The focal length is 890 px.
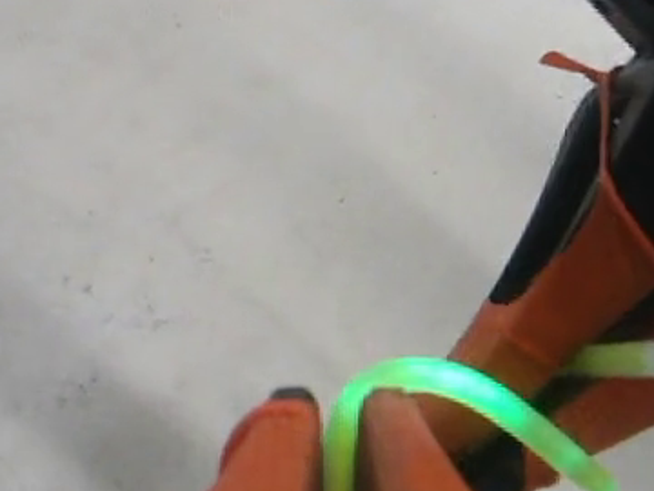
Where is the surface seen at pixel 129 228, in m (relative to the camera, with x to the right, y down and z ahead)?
(-0.070, -0.006, 0.318)

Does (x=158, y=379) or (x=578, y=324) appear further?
(x=158, y=379)

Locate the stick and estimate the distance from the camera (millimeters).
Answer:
(338, 490), 105 millimeters

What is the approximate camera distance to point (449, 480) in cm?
9.3

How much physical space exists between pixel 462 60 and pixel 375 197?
105 millimetres

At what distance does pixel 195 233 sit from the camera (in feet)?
1.080

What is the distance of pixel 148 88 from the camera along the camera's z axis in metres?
0.345

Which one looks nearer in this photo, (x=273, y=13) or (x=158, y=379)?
(x=158, y=379)

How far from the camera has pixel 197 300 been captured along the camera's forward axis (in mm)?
318

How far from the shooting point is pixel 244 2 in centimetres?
38.8

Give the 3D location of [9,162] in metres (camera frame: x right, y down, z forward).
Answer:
(-0.107, -0.028, 0.303)

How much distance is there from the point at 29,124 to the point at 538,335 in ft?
0.699

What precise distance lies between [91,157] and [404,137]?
14.3cm

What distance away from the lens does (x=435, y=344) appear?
358 mm

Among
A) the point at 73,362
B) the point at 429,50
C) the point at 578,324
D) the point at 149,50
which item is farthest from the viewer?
the point at 429,50

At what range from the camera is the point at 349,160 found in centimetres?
37.8

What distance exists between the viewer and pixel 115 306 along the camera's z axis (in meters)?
0.303

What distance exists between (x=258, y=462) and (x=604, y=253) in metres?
0.087
